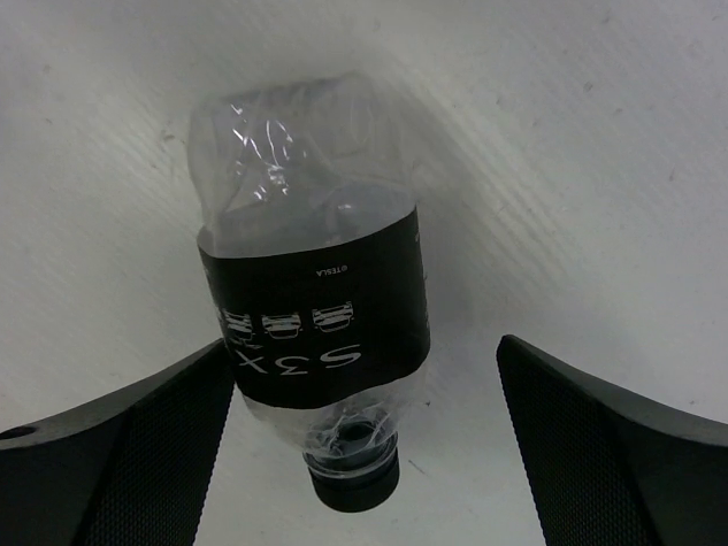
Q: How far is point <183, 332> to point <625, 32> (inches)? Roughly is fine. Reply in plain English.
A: The estimated distance from point <625, 32> to point <183, 332> is 7 in.
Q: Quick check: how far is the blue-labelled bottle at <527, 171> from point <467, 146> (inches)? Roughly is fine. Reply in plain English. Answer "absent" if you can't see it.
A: absent
